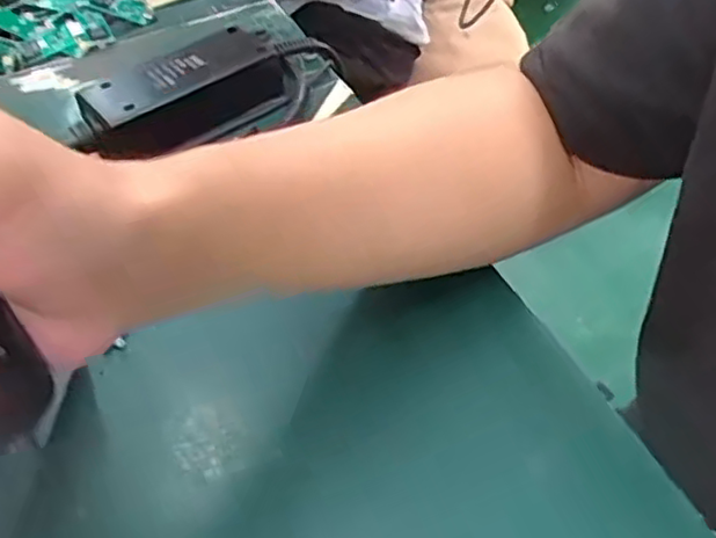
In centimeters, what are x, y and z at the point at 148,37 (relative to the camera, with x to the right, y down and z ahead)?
(-15.3, -16.9, 54.9)

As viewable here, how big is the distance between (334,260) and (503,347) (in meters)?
0.108

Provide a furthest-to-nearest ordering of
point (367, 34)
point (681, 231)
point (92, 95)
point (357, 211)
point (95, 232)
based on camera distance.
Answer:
1. point (367, 34)
2. point (92, 95)
3. point (681, 231)
4. point (357, 211)
5. point (95, 232)

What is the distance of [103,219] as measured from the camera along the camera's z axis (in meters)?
0.195

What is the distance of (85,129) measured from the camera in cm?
43.7

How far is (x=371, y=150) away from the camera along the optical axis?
29.4cm

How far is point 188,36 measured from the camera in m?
0.541

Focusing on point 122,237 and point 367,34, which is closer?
point 122,237

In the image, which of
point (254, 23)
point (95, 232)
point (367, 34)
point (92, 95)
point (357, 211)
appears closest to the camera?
point (95, 232)

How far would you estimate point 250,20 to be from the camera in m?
0.557

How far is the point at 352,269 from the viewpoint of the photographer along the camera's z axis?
0.296 m

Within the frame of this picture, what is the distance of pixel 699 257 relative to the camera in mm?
323

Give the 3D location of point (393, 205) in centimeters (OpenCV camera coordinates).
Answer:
(1.4, -2.5, 30.2)

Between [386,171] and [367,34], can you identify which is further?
[367,34]

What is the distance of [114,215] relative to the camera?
0.656ft

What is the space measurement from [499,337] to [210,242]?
167mm

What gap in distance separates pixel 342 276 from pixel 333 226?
0.85 inches

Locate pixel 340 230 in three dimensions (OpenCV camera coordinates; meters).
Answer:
(-0.007, -0.015, 0.287)

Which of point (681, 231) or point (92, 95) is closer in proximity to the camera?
point (681, 231)

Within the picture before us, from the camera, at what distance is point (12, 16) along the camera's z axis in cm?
55.4

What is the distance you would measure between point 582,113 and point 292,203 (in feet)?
0.475

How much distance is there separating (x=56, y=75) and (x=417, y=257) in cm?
34.1

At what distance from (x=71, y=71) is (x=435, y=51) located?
0.505m
